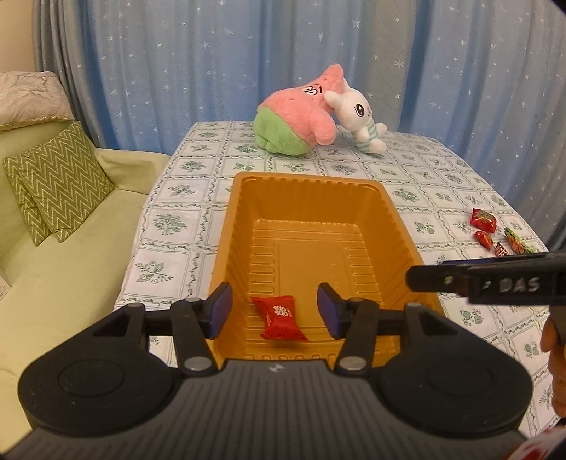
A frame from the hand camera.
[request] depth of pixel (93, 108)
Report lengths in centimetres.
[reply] roughly 91.5 centimetres
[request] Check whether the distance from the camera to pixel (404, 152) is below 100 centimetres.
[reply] yep
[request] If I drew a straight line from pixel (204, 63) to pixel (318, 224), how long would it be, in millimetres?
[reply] roughly 747 millimetres
